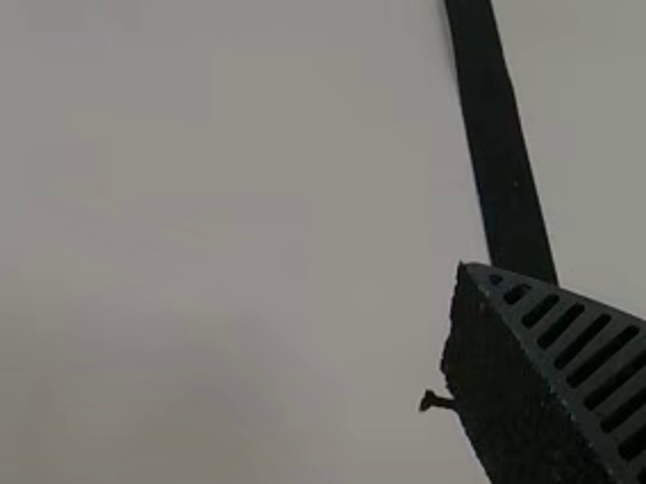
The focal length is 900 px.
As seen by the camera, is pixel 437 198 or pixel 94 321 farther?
pixel 437 198

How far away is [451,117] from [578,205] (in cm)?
6.8

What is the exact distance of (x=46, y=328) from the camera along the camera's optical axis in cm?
31.4

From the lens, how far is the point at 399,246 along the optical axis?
0.357 m

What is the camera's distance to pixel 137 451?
28.7 cm

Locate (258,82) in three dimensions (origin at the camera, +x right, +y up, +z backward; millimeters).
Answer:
(-30, 72, -412)

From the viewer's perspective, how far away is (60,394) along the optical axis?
0.976 ft

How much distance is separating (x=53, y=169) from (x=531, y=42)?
235mm

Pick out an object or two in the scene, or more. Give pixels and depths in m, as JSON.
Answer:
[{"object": "black strip", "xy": [487, 80], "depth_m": 0.426}]

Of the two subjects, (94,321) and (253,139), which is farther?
(253,139)

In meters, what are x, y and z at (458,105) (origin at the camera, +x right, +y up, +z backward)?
(0.059, 0.060, -0.415)

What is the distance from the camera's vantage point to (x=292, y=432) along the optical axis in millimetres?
298

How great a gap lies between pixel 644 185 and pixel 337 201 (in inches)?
5.11

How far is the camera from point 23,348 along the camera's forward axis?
308 mm

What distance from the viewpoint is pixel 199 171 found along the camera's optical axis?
0.372m

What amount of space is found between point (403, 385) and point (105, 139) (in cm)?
16.7

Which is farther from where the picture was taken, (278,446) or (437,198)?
(437,198)

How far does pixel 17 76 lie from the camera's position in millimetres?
402
